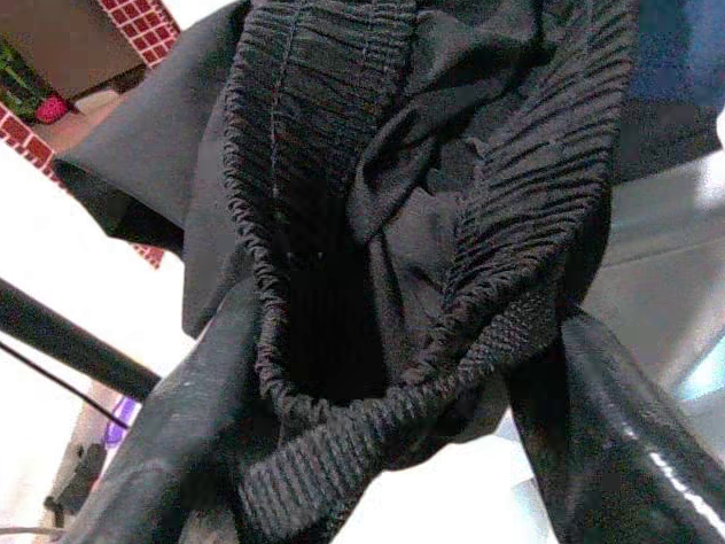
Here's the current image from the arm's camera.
What's the camera depth reading for the black waistband at <340, 444>? Tell me briefly.
5.5cm, roughly.
Depth to the spot at pixel <359, 243>, please. Tell me briefly.
9.5cm or so.
I want to know how far the spot at pixel <241, 80> is from the camera. Answer in a sentence.
Its depth is about 9.0cm.
Tell which is farther away: the spot at pixel <453, 235> or the spot at pixel <692, 110>. Tell me briefly.
The spot at pixel <692, 110>.
Looking at this photo, what's the depth of the spot at pixel <356, 336>? Tell me briefly.
Roughly 9.0cm from the viewpoint.
